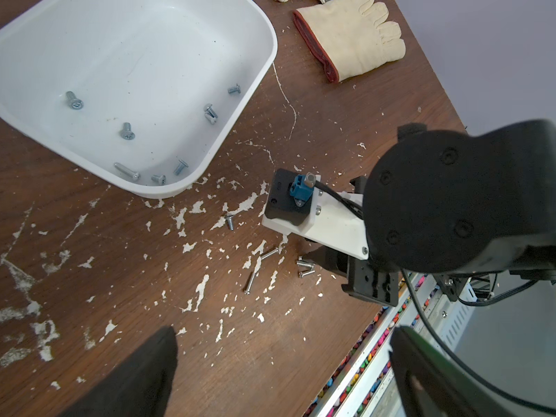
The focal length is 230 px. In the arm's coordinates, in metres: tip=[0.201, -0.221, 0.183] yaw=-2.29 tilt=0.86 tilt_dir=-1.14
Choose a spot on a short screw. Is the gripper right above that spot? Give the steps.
Short screw: at (122, 168)
Going straight down, the gripper lands at: (211, 304)
Error right in the image ≈ -0.096 m
Error up in the image ≈ 0.120 m
Image right, in the arm's axes = (cos(yaw), sin(yaw)) = (cos(-2.29), sin(-2.29)) = (-0.659, -0.752)
Image up, in the arm's axes = (-sin(yaw), cos(yaw)) = (0.752, -0.659)
Move = error right * image right + error up * image up = -0.096 * (-0.659, -0.752) + 0.120 * (0.752, -0.659) = (0.154, -0.007) m
Goal = tip + move = (0.201, -0.221) + (0.154, -0.007) = (0.355, -0.228) m
Length of the move = sqrt(0.154^2 + (-0.007)^2) = 0.154 m
Lined up (within 0.02 m)? 0.154 >= 0.02, so no
